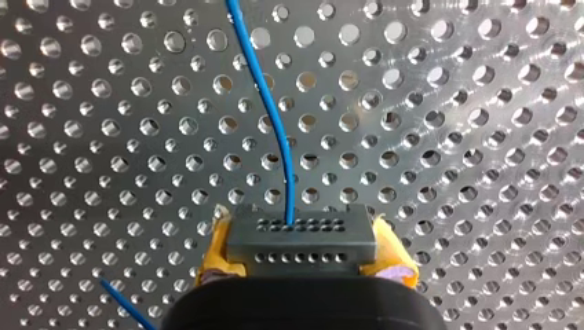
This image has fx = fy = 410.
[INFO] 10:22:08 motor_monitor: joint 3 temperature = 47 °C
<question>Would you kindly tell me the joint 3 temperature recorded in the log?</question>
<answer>47 °C</answer>
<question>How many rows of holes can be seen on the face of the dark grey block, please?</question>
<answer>Three rows</answer>
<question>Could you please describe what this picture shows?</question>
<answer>A dark grey block with rows of small holes, flanked by yellowish-orange pieces, is seen in front of a perforated metal surface, with a blue cable running down to the block.</answer>
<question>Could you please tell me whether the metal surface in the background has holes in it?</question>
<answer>Yes, the metal surface is covered in holes.</answer>
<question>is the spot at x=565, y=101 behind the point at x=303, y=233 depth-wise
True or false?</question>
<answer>true</answer>
